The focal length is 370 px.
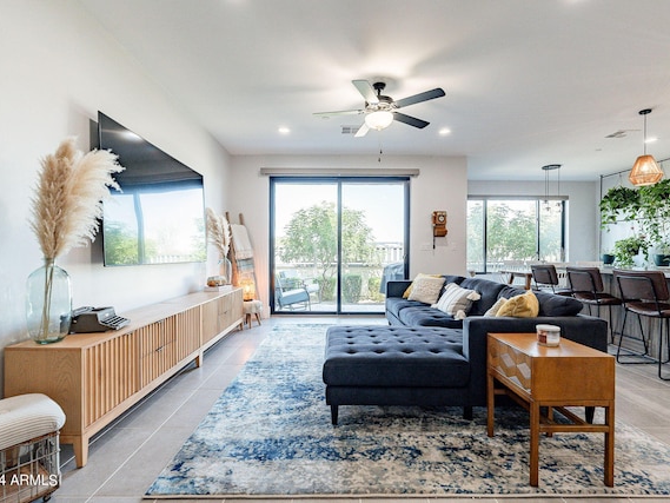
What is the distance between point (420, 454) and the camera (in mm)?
1998

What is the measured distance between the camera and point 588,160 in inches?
247

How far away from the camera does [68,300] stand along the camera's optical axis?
2.09 metres

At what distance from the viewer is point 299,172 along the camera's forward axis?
617 cm

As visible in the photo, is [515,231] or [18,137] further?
[515,231]

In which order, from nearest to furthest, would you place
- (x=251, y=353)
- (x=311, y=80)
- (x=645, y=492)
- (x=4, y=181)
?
(x=645, y=492), (x=4, y=181), (x=311, y=80), (x=251, y=353)

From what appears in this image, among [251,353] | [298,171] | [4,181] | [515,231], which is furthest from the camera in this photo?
[515,231]

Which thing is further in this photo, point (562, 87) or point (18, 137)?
point (562, 87)

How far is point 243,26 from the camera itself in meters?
2.64

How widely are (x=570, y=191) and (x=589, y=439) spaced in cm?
731

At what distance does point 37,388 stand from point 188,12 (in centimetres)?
240

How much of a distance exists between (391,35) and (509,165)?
4.86m

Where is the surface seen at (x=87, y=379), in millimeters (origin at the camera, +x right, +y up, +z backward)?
(-1267, -660, -1949)

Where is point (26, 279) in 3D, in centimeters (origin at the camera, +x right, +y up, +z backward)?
(-166, -15, -206)

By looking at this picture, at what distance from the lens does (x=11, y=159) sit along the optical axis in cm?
200

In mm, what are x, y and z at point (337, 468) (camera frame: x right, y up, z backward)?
(15, -1110, -1890)

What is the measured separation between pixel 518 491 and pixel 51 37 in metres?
3.55

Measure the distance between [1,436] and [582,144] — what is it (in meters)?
6.66

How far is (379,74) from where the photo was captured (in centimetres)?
328

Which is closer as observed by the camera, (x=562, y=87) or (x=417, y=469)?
(x=417, y=469)

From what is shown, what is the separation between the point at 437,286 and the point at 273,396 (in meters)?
2.67

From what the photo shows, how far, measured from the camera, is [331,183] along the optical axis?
6.34 metres

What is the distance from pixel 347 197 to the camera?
20.8 feet
